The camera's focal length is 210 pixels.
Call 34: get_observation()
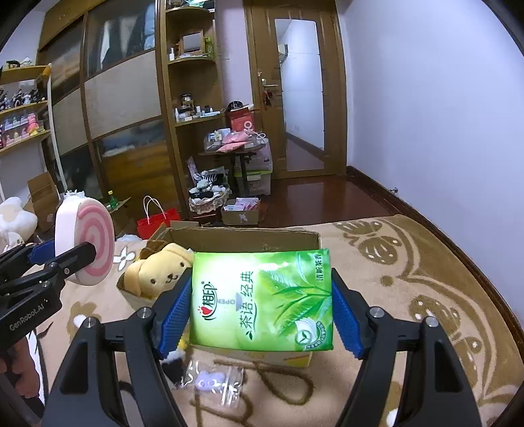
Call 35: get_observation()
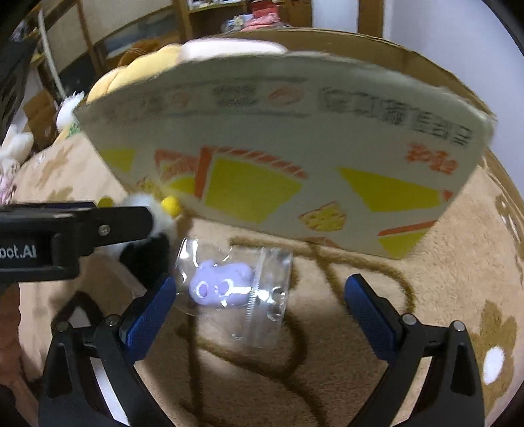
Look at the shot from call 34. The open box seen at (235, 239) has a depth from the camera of 30.1 centimeters.
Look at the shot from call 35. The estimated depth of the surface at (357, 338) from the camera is 9.4 centimeters.
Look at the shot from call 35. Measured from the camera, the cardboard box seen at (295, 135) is 7.0 centimeters away.
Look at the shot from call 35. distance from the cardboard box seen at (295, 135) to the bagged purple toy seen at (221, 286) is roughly 8.8 centimeters
